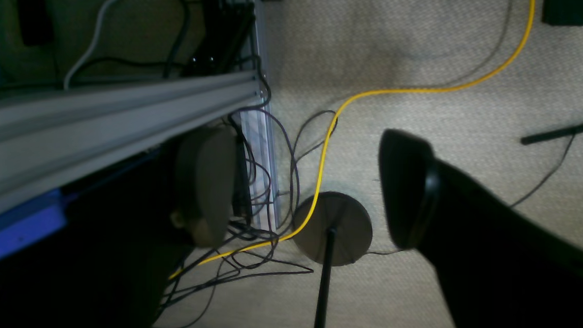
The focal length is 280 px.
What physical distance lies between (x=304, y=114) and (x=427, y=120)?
25.5 centimetres

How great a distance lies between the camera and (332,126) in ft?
1.921

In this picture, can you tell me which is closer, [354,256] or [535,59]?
[535,59]

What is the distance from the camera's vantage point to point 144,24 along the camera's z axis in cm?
57.4

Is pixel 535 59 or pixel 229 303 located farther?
pixel 229 303

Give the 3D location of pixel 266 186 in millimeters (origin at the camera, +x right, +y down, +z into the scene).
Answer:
(-52, 50, 621)

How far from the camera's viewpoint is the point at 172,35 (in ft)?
1.870

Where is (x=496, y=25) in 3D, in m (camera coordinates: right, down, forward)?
(0.358, -0.243, 0.474)

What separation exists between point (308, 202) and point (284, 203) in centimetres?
5.8

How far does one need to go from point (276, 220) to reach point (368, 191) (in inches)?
8.78

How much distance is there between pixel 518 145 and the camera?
0.552m

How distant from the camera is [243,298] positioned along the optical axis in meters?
0.782

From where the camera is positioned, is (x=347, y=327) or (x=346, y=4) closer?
(x=346, y=4)

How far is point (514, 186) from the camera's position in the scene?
584 millimetres

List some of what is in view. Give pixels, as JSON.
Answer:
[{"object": "yellow cable", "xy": [336, 116]}]

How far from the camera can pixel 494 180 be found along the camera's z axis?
59.0 cm

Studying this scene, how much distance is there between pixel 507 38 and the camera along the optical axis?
480 millimetres

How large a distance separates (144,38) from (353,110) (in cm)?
44.8
